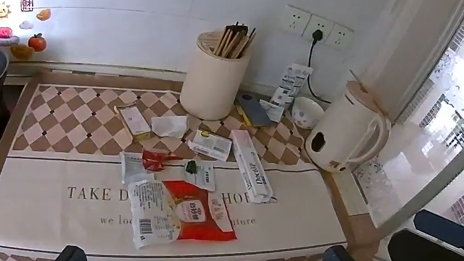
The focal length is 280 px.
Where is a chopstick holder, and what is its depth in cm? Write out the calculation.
Location: (213, 83)
Edges: (188, 67), (240, 84)
Size in the image = √((240 − 188)² + (84 − 67)²) = 55 px
True size ≈ 14.8 cm
Depth = focal length × true size / size in the image = 280 × 14.8 / 55 = 75.3 cm
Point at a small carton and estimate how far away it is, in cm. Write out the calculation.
Location: (211, 144)
Edges: (192, 139), (230, 151)
Size in the image = √((230 − 192)² + (151 − 139)²) = 40 px
True size ≈ 10.4 cm
Depth = focal length × true size / size in the image = 280 × 10.4 / 40 = 72.8 cm
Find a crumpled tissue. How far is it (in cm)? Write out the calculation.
Location: (170, 124)
Edges: (151, 127), (188, 127)
Size in the image = 188 − 151 = 37 px
True size ≈ 9.9 cm
Depth = focal length × true size / size in the image = 280 × 9.9 / 37 = 74.9 cm
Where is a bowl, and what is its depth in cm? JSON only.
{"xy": [307, 112], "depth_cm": 88.2}
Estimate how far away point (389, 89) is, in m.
0.719
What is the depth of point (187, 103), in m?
0.789
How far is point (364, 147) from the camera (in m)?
0.695
